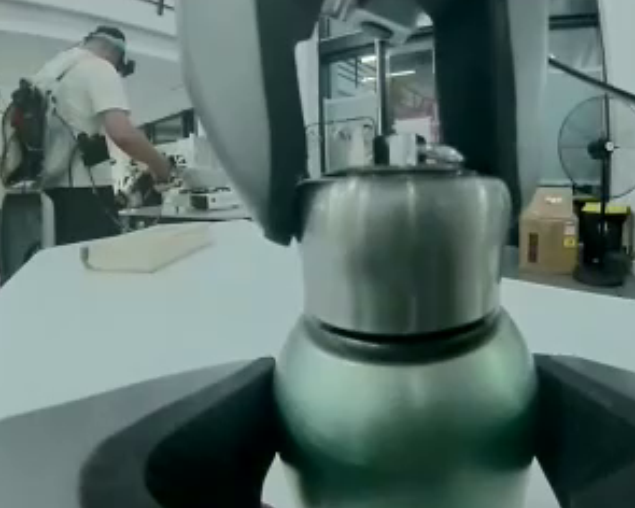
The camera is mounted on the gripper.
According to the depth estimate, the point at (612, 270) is 1.9 m from the camera.
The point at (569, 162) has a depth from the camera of 2.0 m.
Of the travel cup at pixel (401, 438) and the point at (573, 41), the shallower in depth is the travel cup at pixel (401, 438).
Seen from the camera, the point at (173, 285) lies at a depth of 0.5 m.
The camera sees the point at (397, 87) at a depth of 3.3 m.
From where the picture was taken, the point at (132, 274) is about 0.5 m away.
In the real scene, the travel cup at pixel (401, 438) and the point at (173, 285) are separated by 0.5 m, point to point.
